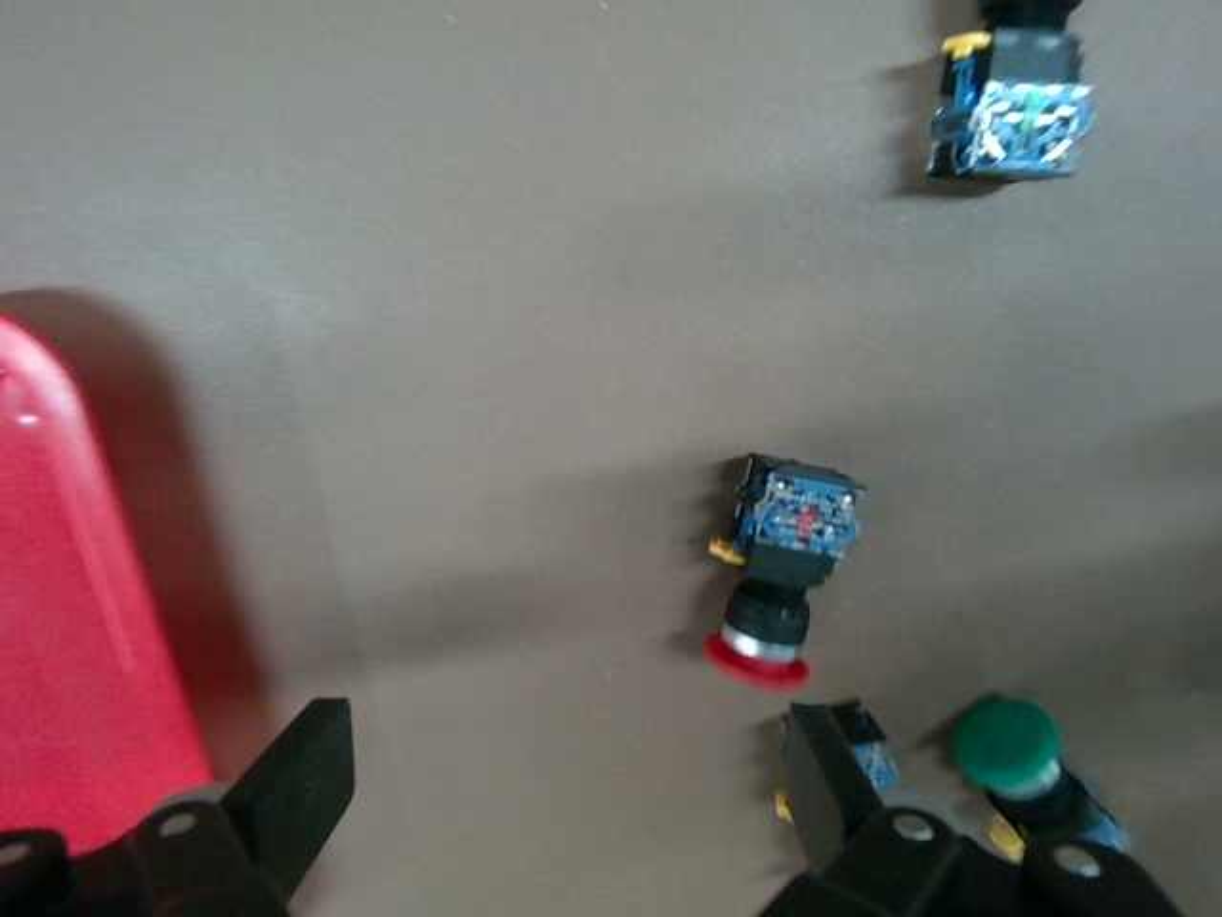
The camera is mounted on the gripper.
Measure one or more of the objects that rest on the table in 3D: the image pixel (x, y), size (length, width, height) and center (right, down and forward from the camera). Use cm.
green push button switch: [1005, 746]; [3.2, 2.3, 3.2]; [15.1, 10.9, 28.3] cm

